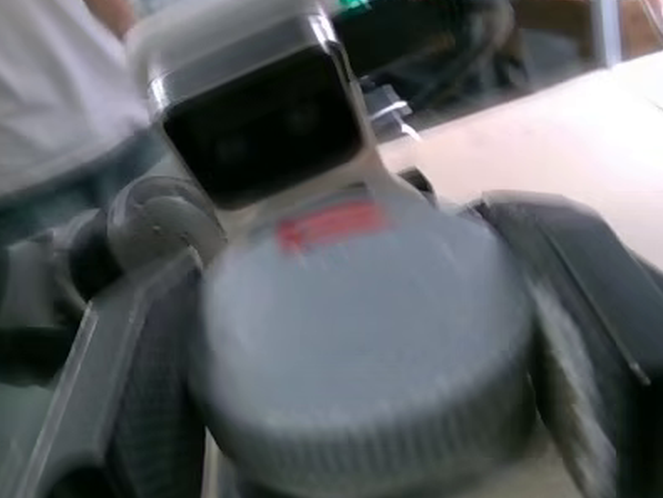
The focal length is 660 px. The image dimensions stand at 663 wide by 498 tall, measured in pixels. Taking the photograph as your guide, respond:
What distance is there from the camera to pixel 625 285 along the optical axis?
0.226ft

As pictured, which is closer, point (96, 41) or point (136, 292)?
point (136, 292)

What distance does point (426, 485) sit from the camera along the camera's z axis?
7.4cm

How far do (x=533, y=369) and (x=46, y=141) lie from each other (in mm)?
941

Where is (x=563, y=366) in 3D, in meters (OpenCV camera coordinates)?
(0.024, 0.012, 0.070)

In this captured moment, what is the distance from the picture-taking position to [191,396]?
0.263ft

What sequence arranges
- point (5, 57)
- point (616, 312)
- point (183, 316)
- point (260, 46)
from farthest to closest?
1. point (5, 57)
2. point (260, 46)
3. point (183, 316)
4. point (616, 312)

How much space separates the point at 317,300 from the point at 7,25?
3.120 ft

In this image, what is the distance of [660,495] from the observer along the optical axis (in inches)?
2.69

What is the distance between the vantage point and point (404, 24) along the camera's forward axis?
16.2cm

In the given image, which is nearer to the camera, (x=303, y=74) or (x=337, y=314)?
(x=337, y=314)

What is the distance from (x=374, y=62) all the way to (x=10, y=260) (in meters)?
0.24

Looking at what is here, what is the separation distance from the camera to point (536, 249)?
0.248 ft

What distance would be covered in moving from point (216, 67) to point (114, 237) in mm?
170

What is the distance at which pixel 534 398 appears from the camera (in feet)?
0.25

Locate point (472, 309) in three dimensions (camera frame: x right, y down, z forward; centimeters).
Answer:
(1.6, 0.7, 7.5)

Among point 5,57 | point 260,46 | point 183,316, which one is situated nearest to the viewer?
point 183,316

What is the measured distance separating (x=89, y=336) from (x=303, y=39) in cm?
7.7

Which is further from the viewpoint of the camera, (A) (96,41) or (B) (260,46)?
(A) (96,41)

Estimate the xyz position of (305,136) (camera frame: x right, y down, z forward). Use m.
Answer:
(-0.005, -0.024, 0.138)

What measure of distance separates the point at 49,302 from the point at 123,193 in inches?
3.07

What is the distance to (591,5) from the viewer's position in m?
1.28

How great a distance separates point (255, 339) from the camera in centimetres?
8.0
